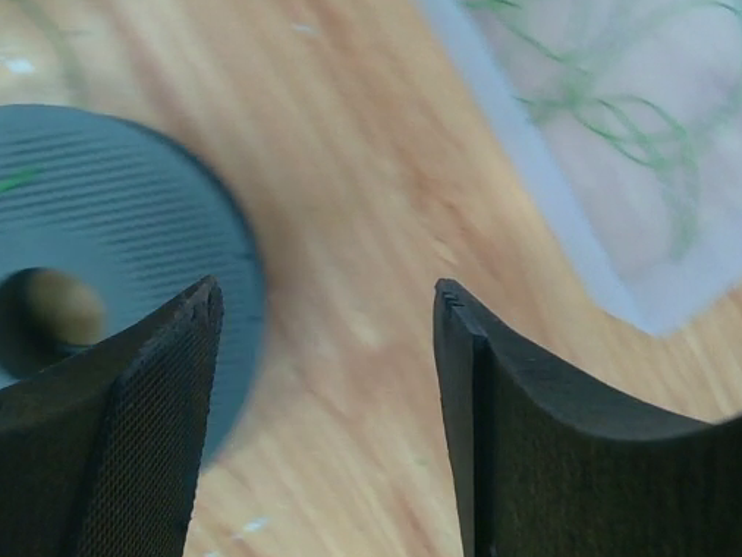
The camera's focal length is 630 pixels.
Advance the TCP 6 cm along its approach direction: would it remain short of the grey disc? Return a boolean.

True

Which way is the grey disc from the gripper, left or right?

Left.

